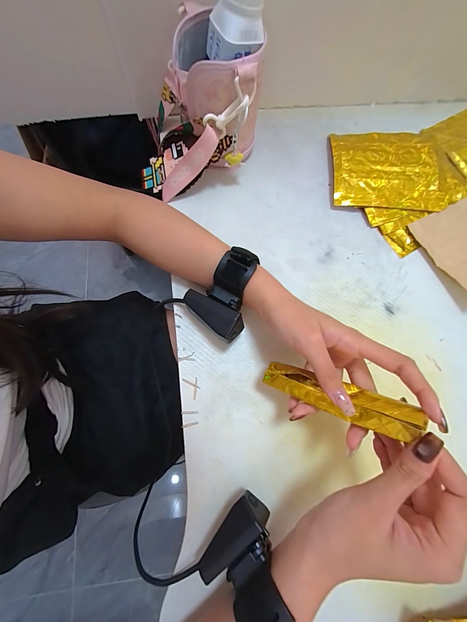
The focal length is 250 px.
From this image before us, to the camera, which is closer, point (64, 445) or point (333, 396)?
point (333, 396)

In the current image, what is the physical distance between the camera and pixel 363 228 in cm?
35.0

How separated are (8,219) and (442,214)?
49.7 centimetres

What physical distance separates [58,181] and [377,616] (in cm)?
51.0

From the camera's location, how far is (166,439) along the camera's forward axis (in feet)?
1.530

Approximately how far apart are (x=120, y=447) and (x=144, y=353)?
159mm

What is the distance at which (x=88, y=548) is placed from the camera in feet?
2.795

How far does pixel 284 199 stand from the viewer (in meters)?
0.358

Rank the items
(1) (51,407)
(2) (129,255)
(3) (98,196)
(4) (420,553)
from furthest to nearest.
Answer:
(2) (129,255) > (1) (51,407) > (3) (98,196) > (4) (420,553)

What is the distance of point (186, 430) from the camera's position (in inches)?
10.74

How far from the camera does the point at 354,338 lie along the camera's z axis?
21.0 centimetres

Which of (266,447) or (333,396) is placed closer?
(333,396)

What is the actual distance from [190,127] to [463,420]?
1.544 ft

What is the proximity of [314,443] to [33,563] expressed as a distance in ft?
3.776

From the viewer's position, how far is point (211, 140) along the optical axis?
0.974 ft

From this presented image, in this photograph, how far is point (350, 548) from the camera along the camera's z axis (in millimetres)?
165

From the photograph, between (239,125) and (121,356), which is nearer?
(239,125)

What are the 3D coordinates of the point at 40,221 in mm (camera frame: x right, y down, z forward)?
(-174, -81, 229)

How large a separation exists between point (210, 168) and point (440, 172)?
12.58 inches

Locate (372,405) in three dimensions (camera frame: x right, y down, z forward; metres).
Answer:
(0.106, 0.072, 0.194)

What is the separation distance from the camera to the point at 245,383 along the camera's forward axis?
288 millimetres

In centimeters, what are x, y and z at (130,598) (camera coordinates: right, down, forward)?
(-33.2, 92.9, 81.9)

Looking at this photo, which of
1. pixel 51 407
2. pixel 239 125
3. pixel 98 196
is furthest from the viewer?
pixel 51 407
